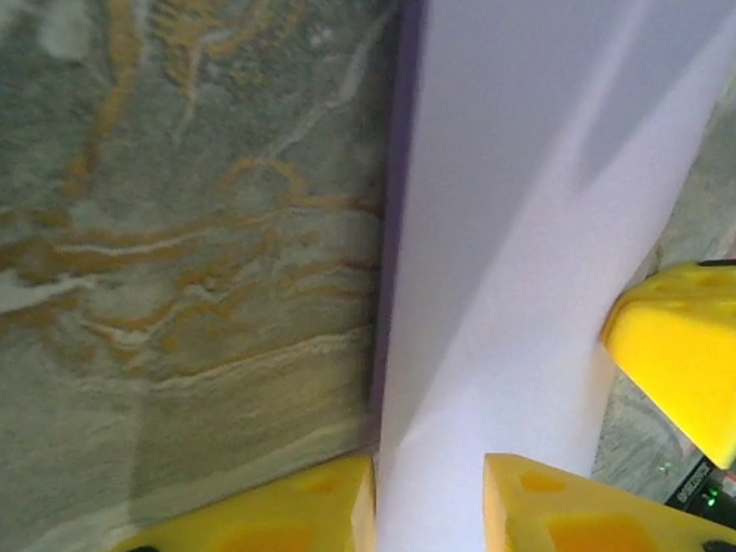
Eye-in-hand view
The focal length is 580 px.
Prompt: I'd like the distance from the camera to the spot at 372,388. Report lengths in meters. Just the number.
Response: 0.089

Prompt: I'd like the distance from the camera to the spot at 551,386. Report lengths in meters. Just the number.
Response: 0.138

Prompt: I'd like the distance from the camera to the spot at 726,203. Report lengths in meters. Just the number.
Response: 0.177

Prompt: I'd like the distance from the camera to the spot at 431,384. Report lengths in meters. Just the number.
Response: 0.099

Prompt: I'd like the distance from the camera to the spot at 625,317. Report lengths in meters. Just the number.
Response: 0.139

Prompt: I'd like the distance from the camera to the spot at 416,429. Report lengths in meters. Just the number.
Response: 0.102

